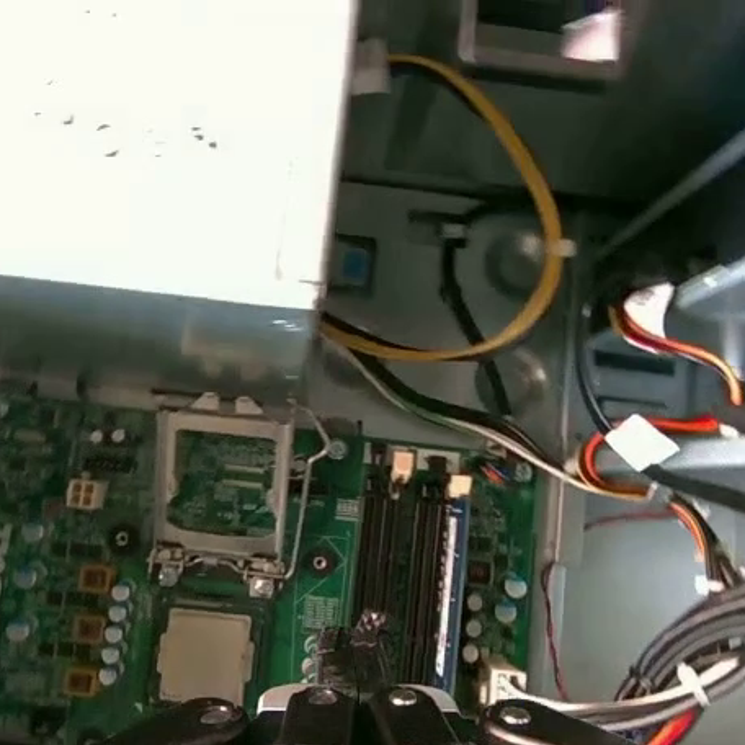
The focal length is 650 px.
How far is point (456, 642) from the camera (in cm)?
21.7
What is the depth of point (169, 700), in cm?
23.1
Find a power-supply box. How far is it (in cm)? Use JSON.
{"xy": [66, 149], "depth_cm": 11.5}
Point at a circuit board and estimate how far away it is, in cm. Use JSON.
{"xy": [20, 539], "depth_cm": 24.3}
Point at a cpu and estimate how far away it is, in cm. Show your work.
Position in the image: (203, 654)
Edge pixels: (159, 653), (252, 659)
Size in the image = √((252 − 159)² + (659 − 653)²) = 93 px
Actual size ≈ 3.4 cm
Distance from the camera = focal length × actual size / size in the image = 650 × 3.4 / 93 = 23.8 cm
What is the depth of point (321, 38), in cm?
11.8
